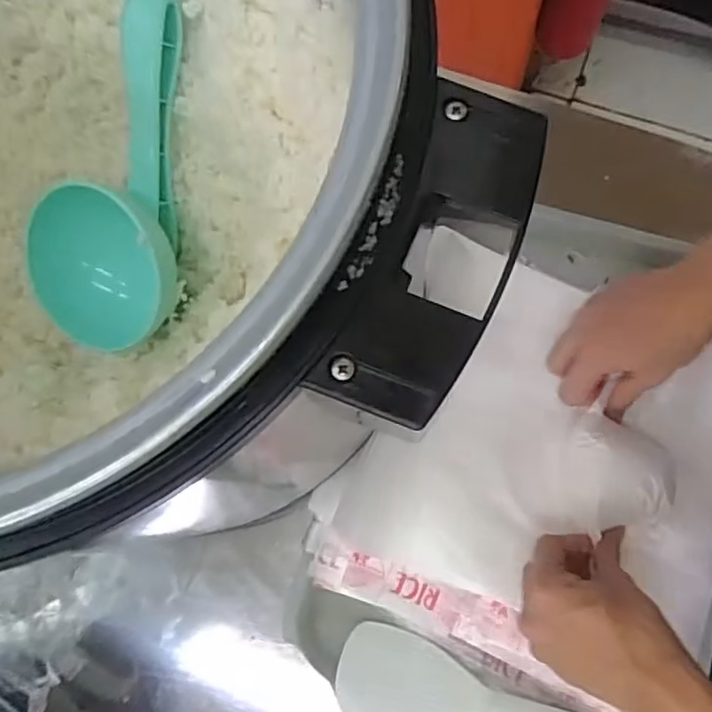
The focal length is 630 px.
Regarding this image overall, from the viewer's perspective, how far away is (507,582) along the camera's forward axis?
46.9cm

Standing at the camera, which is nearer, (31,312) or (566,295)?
(31,312)

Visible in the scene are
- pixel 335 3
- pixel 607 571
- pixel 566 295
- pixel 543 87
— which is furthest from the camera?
pixel 543 87

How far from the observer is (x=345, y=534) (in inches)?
18.85

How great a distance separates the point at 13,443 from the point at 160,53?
8.85 inches

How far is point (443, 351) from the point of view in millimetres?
207

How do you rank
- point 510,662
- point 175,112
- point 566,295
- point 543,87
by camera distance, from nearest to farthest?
point 175,112
point 510,662
point 566,295
point 543,87

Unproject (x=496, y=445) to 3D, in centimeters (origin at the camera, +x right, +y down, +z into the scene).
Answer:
(11.4, 7.3, 50.5)

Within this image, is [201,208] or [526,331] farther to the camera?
[526,331]

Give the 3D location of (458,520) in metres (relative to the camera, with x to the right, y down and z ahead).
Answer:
(0.081, 0.129, 0.487)

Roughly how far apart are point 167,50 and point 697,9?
4.657 ft

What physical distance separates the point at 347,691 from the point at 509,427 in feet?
0.756

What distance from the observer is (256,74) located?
34.1cm

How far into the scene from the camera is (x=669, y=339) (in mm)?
416

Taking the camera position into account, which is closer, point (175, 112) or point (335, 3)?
point (335, 3)

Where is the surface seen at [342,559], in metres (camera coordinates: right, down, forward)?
(-0.010, 0.156, 0.484)

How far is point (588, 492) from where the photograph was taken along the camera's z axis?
1.474 ft

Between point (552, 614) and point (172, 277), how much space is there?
317 mm

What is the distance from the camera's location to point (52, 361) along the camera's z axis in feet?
1.343

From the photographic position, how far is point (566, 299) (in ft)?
1.676

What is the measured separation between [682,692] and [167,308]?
371 mm

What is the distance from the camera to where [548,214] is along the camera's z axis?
51.7cm

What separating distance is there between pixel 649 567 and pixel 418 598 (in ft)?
0.573
